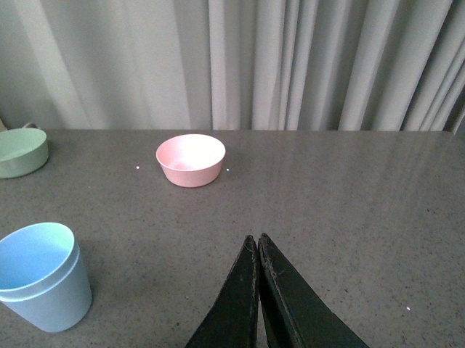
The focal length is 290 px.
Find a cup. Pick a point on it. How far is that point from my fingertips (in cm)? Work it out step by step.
Where the fingertips would meet: pixel (255, 242), depth ≈ 10.0 cm
Cup: pixel (44, 282), depth ≈ 24.6 cm
Ahead = object depth - fingertip depth = 24.6 - 10.0 = 14.6 cm
Right of the fingertips ≈ -16.9 cm
Down from the fingertips ≈ 6.8 cm
Total distance = sqrt(ahead^2 + right^2 + down^2) = sqrt(14.6^2 + (-16.9)^2 + 6.8^2) = 23.3 cm
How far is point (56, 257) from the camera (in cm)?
30.5
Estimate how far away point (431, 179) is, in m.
0.521
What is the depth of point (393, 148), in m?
0.614
